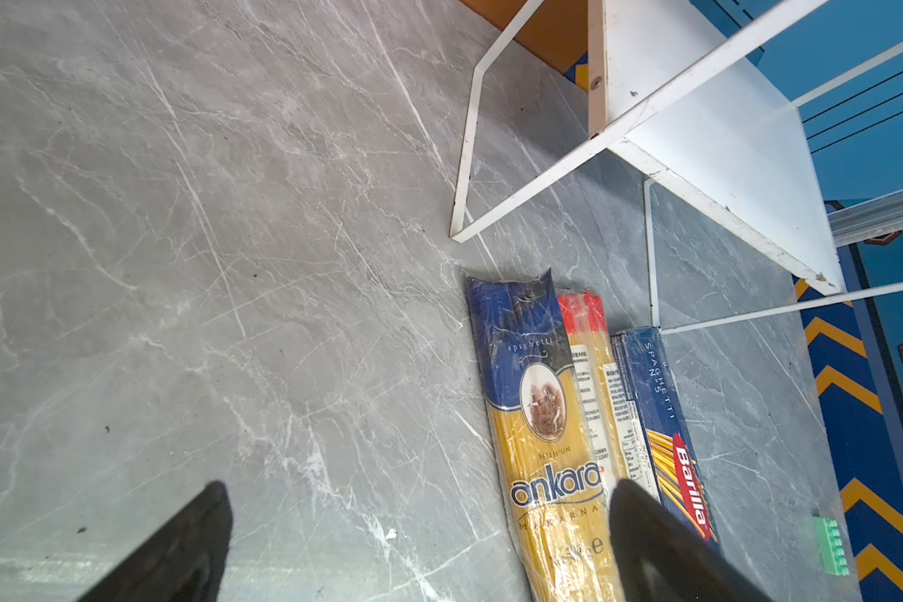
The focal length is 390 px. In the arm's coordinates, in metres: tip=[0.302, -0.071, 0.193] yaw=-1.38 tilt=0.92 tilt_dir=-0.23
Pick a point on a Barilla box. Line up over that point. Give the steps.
Barilla box: at (639, 349)
Going straight down, the gripper lands at: (280, 461)
Offset right in the picture ≈ 0.320 m
Offset up in the picture ≈ 0.086 m
Picture right, in the arm's axes = (cos(yaw), sin(yaw)) = (cos(-1.38), sin(-1.38)) = (0.190, -0.982)
Picture up, in the arm's axes = (-sin(yaw), cos(yaw)) = (0.982, 0.190)
Move = offset right × picture right + offset up × picture up = 0.320 × (0.190, -0.982) + 0.086 × (0.982, 0.190) = (0.145, -0.298) m
New position = tip + move = (0.302, -0.071) + (0.145, -0.298) = (0.447, -0.369) m
Length of the move = √(0.145² + (-0.298)²) = 0.331 m
Lined up before moving (within 0.02 m)? 0.331 ≥ 0.02, so no
